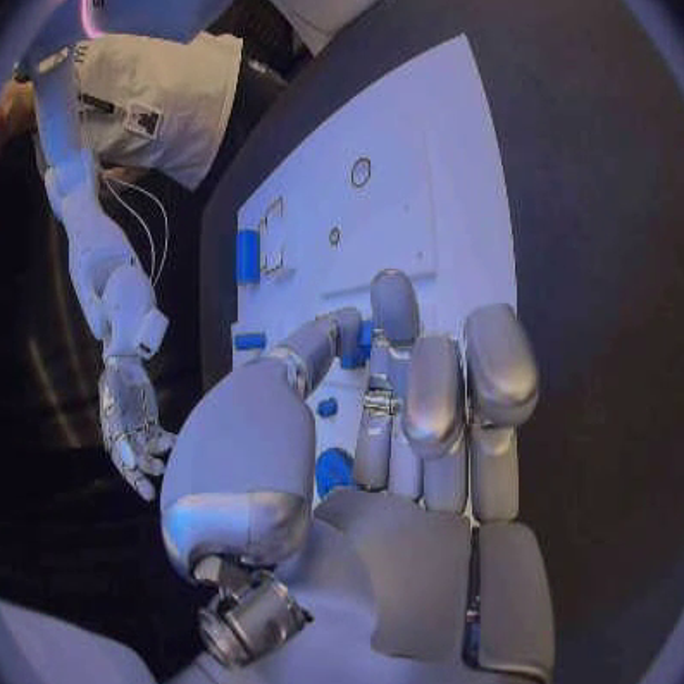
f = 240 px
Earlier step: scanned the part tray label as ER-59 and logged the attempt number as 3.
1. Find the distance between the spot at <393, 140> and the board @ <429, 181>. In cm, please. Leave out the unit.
4.7
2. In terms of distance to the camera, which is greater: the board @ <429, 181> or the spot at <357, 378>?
spot at <357, 378>
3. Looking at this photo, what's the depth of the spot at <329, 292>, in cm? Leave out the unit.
21.1
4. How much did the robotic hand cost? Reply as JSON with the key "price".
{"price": "can't tell from the photo"}
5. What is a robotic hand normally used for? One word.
Grasping
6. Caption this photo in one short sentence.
A grey robotic hand reaches over a white board with blue pieces on a table.
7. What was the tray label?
It was ER-59.
